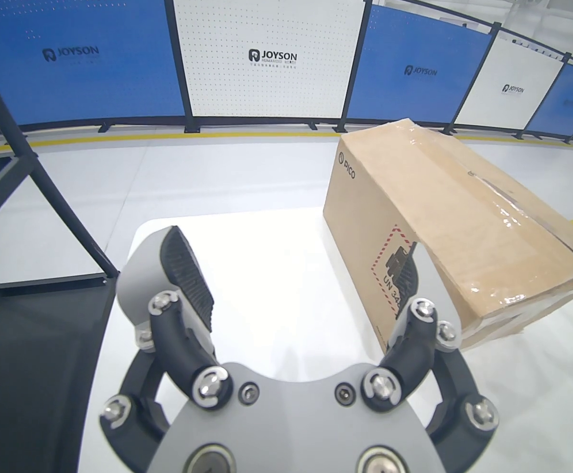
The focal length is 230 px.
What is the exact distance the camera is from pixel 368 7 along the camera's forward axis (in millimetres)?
1695

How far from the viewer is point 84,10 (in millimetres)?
1378

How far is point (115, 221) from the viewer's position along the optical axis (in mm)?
1294

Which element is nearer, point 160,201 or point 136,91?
point 160,201

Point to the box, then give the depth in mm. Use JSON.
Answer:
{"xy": [445, 210], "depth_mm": 230}

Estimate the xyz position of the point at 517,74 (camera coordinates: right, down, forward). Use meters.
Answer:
(2.635, -1.858, 2.194)

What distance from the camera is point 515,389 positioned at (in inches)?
10.16

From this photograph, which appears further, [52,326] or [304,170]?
[304,170]

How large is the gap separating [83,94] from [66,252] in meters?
1.458

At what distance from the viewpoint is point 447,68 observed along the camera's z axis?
212.6 cm

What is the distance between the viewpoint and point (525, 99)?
96.35 inches

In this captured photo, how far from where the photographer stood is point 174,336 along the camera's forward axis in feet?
0.250

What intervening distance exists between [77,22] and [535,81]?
4537 millimetres

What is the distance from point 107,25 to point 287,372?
2.376m

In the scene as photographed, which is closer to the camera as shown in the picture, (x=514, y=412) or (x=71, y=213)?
(x=514, y=412)

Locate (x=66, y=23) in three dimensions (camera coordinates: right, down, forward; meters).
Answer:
(-1.505, -1.443, 1.399)

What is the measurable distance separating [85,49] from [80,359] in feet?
7.130

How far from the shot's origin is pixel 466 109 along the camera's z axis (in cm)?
247.8
